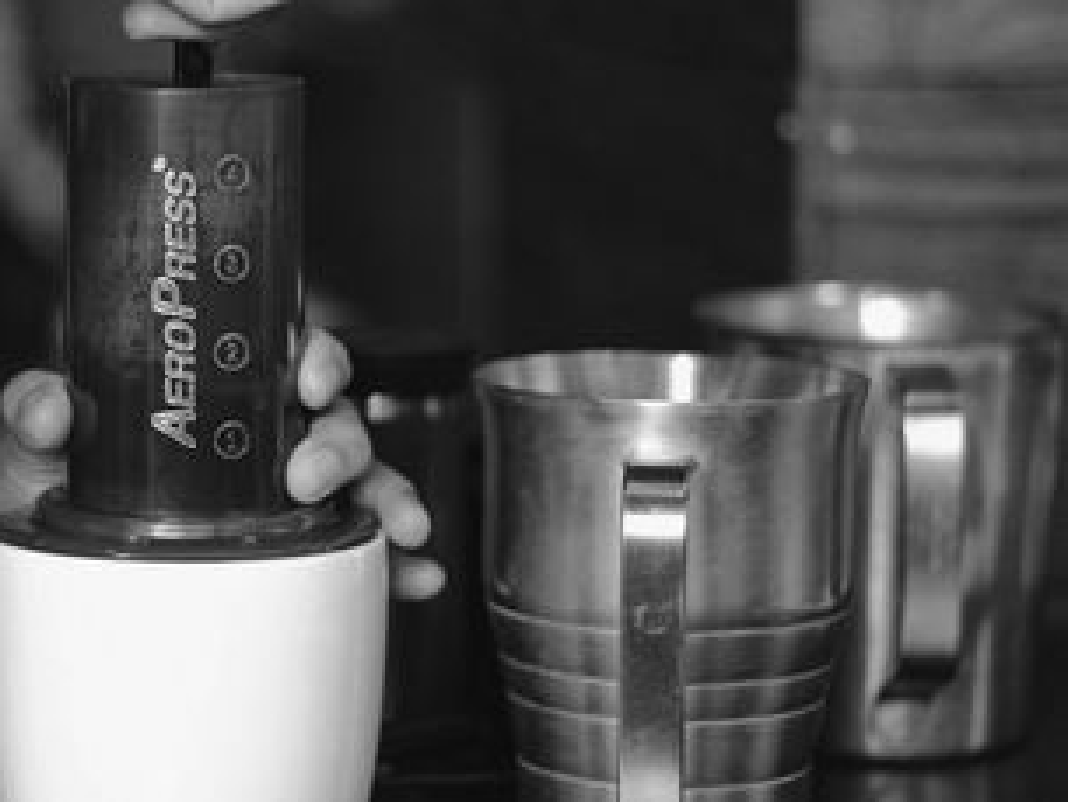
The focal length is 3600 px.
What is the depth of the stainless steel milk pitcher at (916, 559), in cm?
119.9
